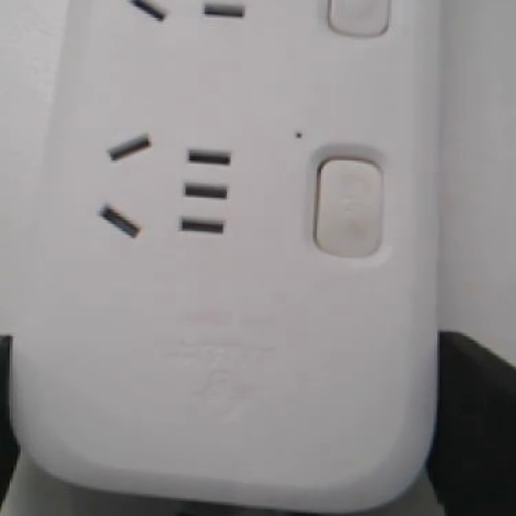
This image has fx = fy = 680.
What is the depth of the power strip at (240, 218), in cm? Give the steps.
Actual size ≈ 6.9 cm
Endpoints: (38, 216), (436, 220)
Size in the image = sqrt((436 - 38)^2 + (220 - 216)^2) = 398 px
Depth = focal length * actual size / size in the image = 680 * 6.9 / 398 = 11.8 cm
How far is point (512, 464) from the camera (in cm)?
7.7
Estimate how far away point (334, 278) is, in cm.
11.3
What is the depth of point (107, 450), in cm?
10.5
